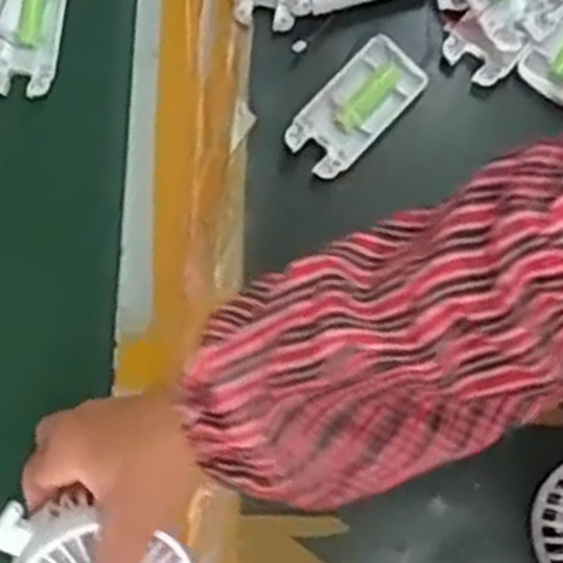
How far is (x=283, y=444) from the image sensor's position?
1.321ft

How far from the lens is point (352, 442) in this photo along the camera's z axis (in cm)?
42.2

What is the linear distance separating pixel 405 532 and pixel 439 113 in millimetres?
267

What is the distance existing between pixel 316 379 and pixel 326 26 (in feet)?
1.017

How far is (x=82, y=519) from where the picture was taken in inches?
18.04

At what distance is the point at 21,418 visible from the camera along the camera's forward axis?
63.2 cm

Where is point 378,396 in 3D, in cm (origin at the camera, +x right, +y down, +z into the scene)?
(4.3, 5.1, 43.1)

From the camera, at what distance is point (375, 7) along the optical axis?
63.5cm

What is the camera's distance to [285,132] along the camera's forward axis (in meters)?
0.603

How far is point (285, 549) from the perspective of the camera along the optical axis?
0.564 metres

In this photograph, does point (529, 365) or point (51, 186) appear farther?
point (51, 186)

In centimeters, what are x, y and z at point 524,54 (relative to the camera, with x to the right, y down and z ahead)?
(15.1, -14.2, 60.6)

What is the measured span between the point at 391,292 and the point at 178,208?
218 mm

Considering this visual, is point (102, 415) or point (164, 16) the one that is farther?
point (164, 16)

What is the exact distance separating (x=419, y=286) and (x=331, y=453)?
8.4 cm

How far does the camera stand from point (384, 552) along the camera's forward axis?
0.569 m

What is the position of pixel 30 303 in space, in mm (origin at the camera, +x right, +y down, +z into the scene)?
(-166, 14, 631)

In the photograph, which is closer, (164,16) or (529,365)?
(529,365)

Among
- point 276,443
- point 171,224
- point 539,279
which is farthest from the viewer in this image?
point 171,224

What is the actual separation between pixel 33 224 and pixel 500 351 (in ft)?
1.155

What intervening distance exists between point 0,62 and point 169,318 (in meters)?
0.201

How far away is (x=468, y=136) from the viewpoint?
63.8 centimetres

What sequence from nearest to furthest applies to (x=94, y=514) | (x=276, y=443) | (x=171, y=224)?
(x=276, y=443)
(x=94, y=514)
(x=171, y=224)
